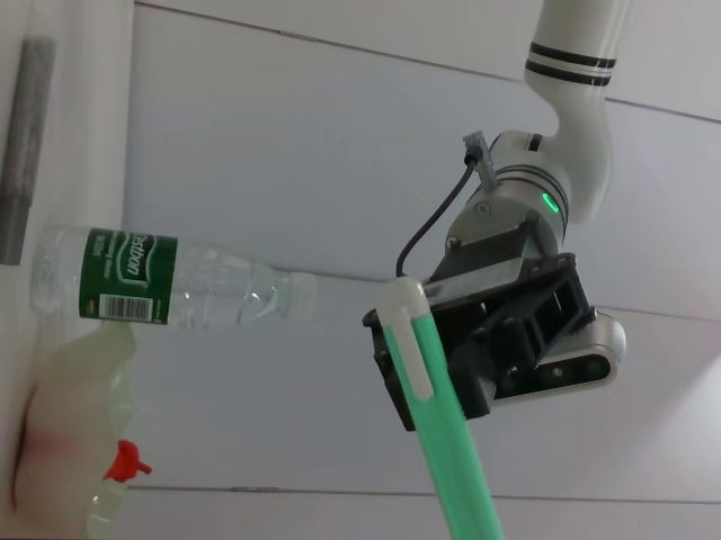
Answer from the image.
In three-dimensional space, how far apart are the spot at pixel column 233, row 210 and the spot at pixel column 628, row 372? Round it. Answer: 62 cm
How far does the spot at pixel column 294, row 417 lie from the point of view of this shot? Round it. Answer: 79 cm
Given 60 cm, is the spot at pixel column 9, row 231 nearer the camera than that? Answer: Yep
